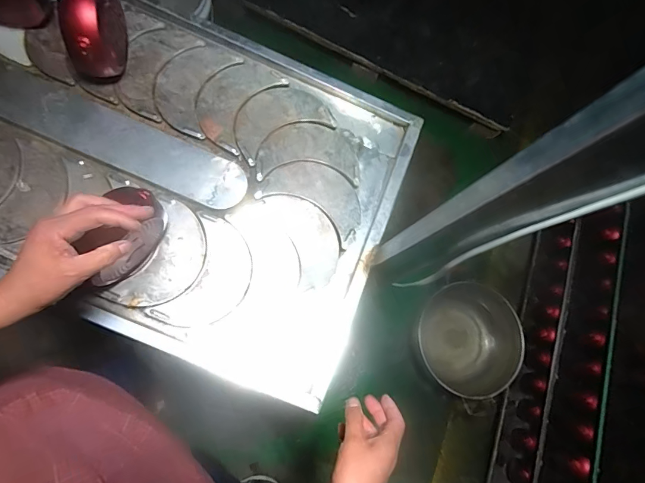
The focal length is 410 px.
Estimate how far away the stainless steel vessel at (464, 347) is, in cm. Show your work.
Edges: (470, 281), (470, 400)
True span ~ 36.2 cm
Span in pixels = 400 - 281 = 119 px
Distance = focal length * true span / span in pixels = 410 * 36.2 / 119 = 124.7 cm
